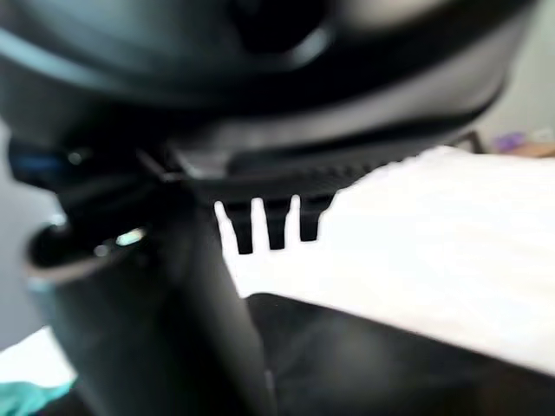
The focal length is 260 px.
From the lens, the point at [545, 324] is about 14cm away.
The point at [166, 338] sits 7cm from the camera.
From the lens, the point at [295, 373] is about 17cm away.
Comparing the point at [404, 394] with the point at [139, 289], the nearer to the camera is the point at [139, 289].
The point at [308, 320] sits 21cm from the camera.
The straight-line distance between the point at [295, 373] and the point at [166, 338] is 12cm.
The camera is separated from the point at [512, 376] by 14cm.
